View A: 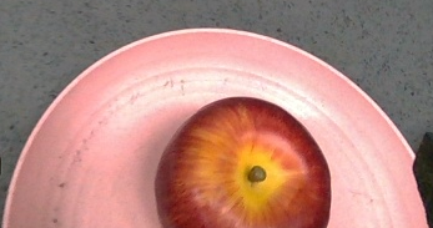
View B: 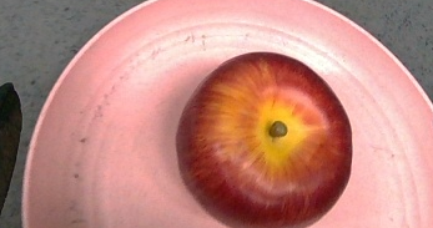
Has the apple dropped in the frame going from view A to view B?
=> No
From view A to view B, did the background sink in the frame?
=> No
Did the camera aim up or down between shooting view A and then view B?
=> Down
